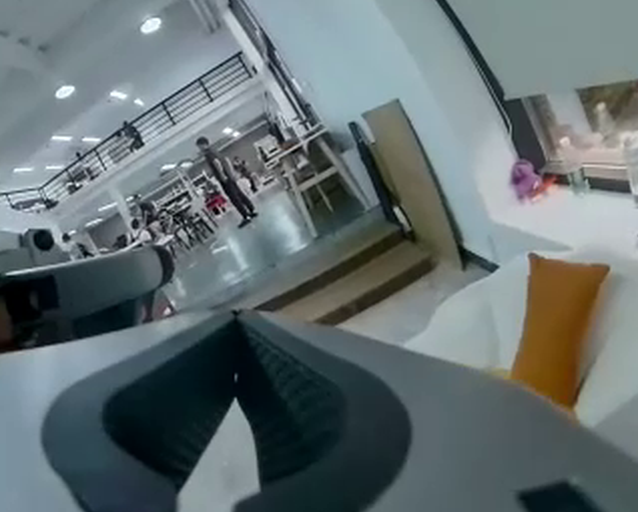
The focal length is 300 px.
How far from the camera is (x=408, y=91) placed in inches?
49.66

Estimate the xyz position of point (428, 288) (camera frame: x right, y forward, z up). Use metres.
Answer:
(0.638, 1.849, -0.200)

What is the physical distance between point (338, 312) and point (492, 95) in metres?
1.432

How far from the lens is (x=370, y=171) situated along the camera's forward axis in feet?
7.755

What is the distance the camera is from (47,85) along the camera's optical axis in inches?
66.84

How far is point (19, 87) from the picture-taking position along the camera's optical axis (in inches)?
62.95

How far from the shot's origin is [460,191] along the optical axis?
1.445 meters

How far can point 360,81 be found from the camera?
1.670 meters

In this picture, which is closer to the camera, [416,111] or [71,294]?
[71,294]

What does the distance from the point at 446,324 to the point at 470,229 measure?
2.240ft

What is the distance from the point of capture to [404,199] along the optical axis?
2190mm

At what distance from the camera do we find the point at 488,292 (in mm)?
1012

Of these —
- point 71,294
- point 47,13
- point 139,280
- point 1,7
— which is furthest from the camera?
point 47,13

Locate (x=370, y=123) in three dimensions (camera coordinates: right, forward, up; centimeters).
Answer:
(37.6, 193.9, 86.6)

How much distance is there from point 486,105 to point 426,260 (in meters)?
1.018

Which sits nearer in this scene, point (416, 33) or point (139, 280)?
point (139, 280)

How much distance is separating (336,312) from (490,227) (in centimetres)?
100.5

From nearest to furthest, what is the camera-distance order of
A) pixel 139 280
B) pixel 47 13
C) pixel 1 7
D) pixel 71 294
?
pixel 71 294
pixel 139 280
pixel 1 7
pixel 47 13

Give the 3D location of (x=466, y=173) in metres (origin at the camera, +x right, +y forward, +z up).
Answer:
(0.655, 1.285, 0.325)

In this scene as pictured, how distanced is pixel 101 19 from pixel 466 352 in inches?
125.00

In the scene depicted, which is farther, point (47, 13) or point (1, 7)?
point (47, 13)

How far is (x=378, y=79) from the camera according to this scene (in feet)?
4.722

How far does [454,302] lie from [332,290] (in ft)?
3.712
